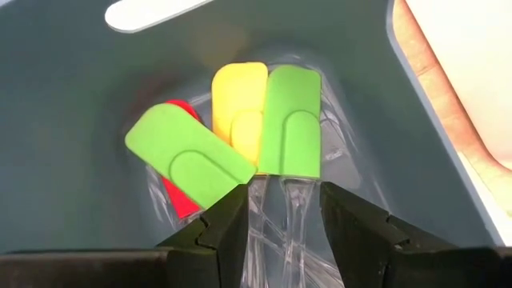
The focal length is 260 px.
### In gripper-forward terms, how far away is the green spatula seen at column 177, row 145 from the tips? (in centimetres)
1.6 cm.

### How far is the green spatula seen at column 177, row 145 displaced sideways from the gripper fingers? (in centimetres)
4.8 cm to the left.

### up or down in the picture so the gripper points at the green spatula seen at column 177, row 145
Up.

